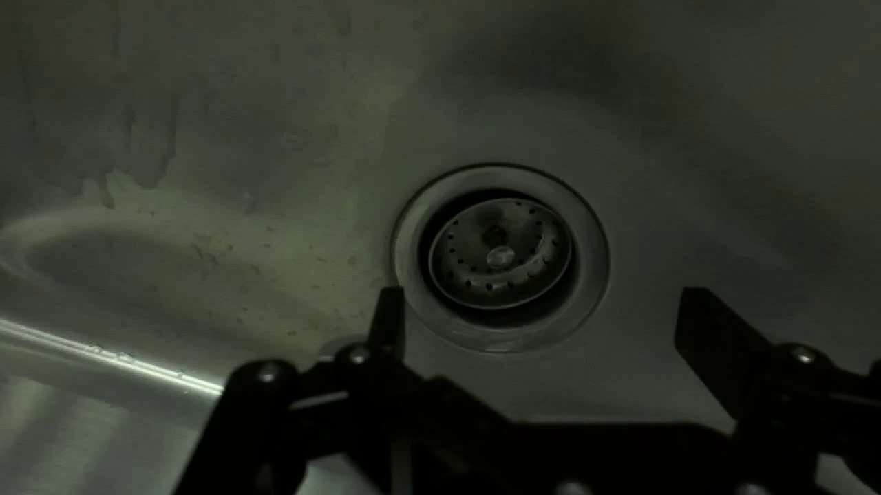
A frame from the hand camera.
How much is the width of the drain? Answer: Roughly 4.6 in.
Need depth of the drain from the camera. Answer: Roughly 10.9 in.
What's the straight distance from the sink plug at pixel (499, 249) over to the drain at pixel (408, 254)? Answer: Roughly 2.0 in.
